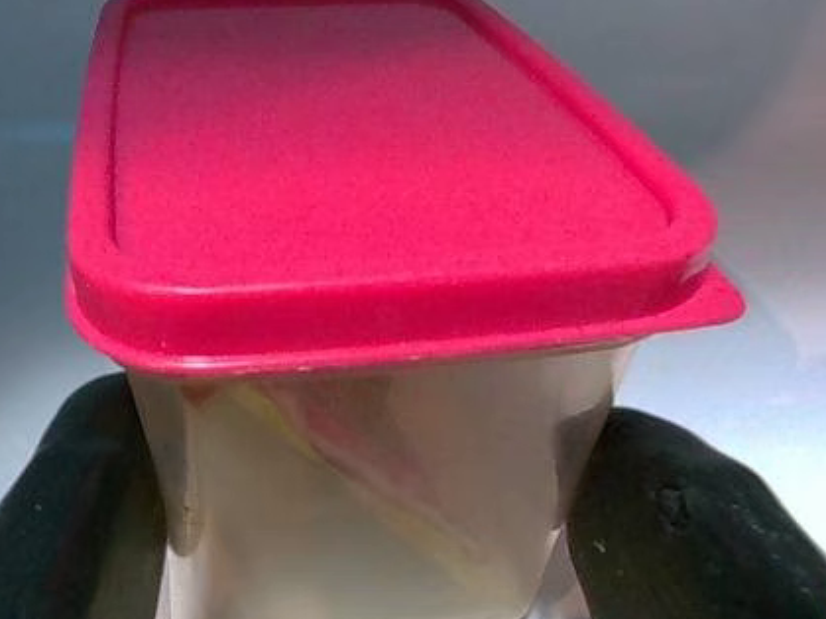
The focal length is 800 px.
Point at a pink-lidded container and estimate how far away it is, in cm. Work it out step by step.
Pixel: (376, 252)
Edges: (87, 338), (712, 266)
Span in pixels = sqrt((712 - 87)^2 + (338 - 266)^2) = 629 px
True span ≈ 5.8 cm
Distance from the camera = focal length * true span / span in pixels = 800 * 5.8 / 629 = 7.4 cm
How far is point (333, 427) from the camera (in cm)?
8.3
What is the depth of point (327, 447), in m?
0.085
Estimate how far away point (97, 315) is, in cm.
6.9
